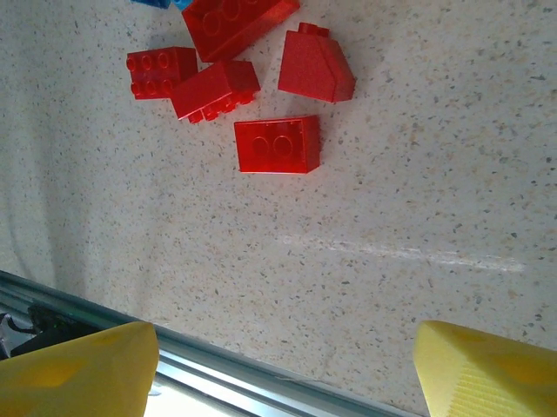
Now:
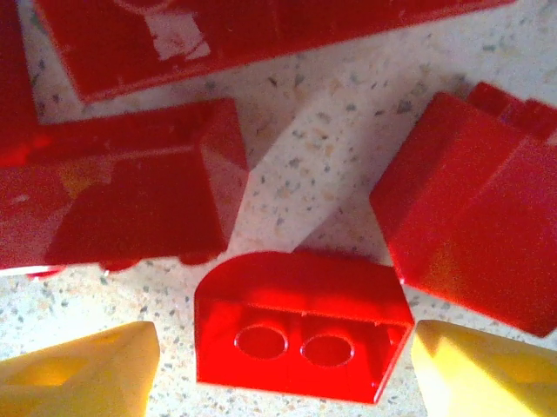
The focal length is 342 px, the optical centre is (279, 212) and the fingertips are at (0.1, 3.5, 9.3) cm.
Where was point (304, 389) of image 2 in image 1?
[278, 170]
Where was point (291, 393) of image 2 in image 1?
[274, 172]
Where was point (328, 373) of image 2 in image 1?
[286, 159]
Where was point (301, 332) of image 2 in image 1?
[271, 137]
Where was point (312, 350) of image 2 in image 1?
[278, 147]
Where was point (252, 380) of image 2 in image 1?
[260, 168]
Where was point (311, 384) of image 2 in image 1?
[280, 166]
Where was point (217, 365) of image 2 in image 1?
[247, 162]
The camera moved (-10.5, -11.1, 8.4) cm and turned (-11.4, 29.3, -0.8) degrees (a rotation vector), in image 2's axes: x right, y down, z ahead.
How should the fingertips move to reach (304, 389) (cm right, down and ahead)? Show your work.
In image 1: (278, 170)
Lens distortion: small
Without the rotation = (278, 170) rotated by (11.4, -29.3, 0.8) degrees = (81, 83)
Parallax in y = 83 - 389 = -306 px
Pixels from centre = 83 - 212 = -129 px
Depth = (focal length * move down - pixels from centre * move ahead) / parallax = (342 * (-11.1) - (-129) * 8.4) / (-306) = (-3796.2 - (-1083.6)) / (-306) = -2712.6 / (-306) = 8.9 cm
Right of the camera = (x - centre x) * depth / focal length = (304 - 279) * 8.9 / 342 = 0.7 cm
Down from the camera = (y - centre y) * depth / focal length = (389 - 212) * 8.9 / 342 = 4.6 cm
Offset = (right, down, depth) - fingertips = (0.7, 4.6, 8.9) - (0.1, 3.5, 9.3) = (0.6, 1.1, -0.4) cm
Between the fingers? yes
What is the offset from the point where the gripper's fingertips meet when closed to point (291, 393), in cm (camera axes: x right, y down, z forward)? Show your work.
In image 1: (274, 172)
Lens distortion: small
Without the rotation = (274, 172) rotated by (11.4, -29.3, 0.8) degrees = (76, 85)
Parallax in y = 85 - 393 = -308 px
Pixels from centre = 85 - 212 = -127 px
Depth = (focal length * move down - pixels from centre * move ahead) / parallax = (342 * (-11.1) - (-127) * 8.4) / (-308) = (-3796.2 - (-1066.8)) / (-308) = -2729.4 / (-308) = 8.9 cm
Right of the camera = (x - centre x) * depth / focal length = (291 - 279) * 8.9 / 342 = 0.3 cm
Down from the camera = (y - centre y) * depth / focal length = (393 - 212) * 8.9 / 342 = 4.7 cm
Offset = (right, down, depth) - fingertips = (0.3, 4.7, 8.9) - (0.1, 3.5, 9.3) = (0.2, 1.2, -0.4) cm
Between the fingers? yes
